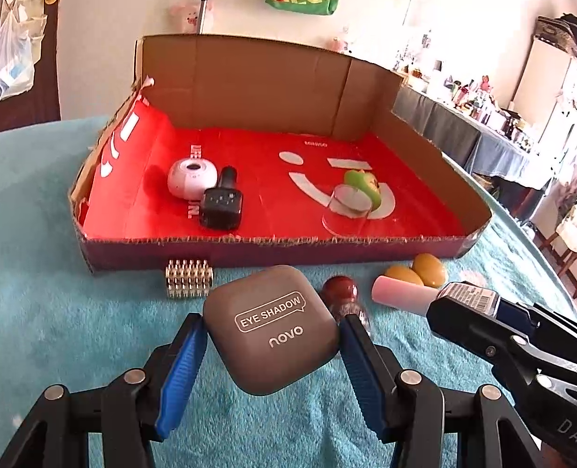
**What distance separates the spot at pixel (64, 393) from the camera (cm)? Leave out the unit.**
5.6

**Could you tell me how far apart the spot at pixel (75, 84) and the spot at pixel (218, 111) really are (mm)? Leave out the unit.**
1270

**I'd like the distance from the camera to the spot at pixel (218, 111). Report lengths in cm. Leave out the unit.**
36.9

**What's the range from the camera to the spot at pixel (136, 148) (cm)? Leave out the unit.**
26.0

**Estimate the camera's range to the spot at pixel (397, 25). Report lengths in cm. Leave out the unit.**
123.0

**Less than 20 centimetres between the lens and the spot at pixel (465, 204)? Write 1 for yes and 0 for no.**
0

